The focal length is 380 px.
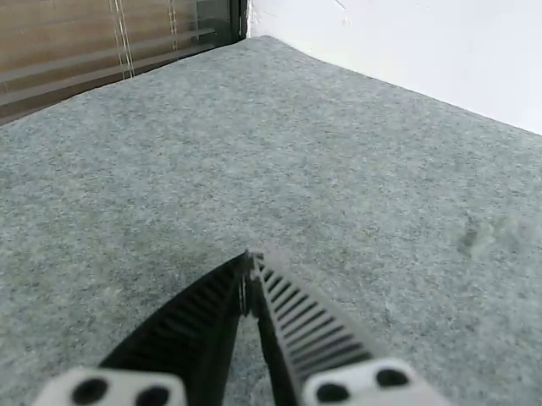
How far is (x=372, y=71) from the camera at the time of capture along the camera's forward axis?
0.474 metres

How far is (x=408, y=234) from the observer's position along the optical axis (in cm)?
27.4

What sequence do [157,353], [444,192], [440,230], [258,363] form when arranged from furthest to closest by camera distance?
[444,192] → [440,230] → [258,363] → [157,353]

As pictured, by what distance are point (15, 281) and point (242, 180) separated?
16.7cm

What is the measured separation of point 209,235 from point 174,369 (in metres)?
0.186

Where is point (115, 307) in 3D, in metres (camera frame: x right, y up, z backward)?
(-0.090, -0.060, -0.221)

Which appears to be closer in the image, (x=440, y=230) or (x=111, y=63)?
(x=440, y=230)

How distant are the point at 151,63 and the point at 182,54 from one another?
5.2cm

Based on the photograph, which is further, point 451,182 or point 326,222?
point 451,182

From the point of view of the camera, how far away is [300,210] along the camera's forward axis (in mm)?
288

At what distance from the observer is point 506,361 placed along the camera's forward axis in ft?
0.674

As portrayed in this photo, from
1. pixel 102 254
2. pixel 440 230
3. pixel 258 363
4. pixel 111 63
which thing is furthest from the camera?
pixel 111 63

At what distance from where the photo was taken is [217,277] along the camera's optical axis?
0.118 m

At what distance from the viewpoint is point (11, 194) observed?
28.8cm

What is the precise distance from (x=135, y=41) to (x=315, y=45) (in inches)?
9.04

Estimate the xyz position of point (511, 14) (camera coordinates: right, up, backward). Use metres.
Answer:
(0.226, 0.178, -0.358)

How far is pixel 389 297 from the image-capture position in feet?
0.764

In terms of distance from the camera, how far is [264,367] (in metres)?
0.198

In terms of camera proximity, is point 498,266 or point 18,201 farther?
point 18,201

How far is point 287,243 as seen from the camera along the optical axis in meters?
0.263

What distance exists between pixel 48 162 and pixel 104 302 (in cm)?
15.9

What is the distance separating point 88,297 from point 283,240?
125mm

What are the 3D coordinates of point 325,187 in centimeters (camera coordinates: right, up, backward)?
(4.4, 1.4, -31.1)
